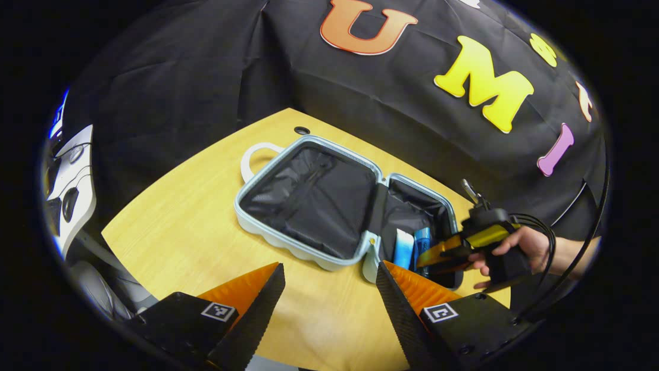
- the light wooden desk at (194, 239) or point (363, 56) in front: The light wooden desk at (194, 239)
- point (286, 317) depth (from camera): 0.195 metres
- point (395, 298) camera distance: 0.090 metres
